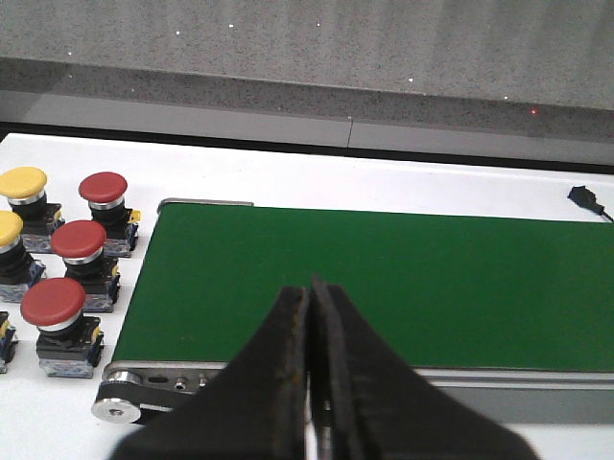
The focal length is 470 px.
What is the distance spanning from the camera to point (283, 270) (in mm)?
354

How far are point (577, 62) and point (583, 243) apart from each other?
1.198 feet

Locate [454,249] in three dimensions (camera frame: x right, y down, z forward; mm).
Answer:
(120, 34, 387)

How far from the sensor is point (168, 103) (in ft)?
1.81

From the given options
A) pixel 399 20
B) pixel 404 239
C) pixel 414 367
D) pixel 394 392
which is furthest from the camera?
pixel 399 20

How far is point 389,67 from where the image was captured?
1.920ft

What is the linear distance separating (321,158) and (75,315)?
0.35 metres

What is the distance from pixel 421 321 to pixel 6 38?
553 mm

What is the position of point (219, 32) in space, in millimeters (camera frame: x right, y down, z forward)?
(-116, -231, 619)

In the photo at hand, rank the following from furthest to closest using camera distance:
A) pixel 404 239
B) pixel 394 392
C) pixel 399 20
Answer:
1. pixel 399 20
2. pixel 404 239
3. pixel 394 392

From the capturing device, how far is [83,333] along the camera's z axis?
0.34 metres

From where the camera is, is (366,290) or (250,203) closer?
(366,290)

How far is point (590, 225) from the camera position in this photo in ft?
1.40

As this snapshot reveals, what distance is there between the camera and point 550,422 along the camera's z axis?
355 millimetres

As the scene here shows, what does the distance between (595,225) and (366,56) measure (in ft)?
1.09

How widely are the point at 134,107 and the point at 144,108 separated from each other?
11 millimetres

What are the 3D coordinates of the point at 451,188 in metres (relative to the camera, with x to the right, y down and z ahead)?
(0.173, -0.025, 0.568)

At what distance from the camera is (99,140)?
1.894 feet

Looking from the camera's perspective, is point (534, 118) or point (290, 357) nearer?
point (290, 357)

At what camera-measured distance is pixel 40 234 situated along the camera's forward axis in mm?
426

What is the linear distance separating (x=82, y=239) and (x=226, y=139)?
268 mm

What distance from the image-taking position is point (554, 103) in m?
0.55

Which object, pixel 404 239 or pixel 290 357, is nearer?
pixel 290 357
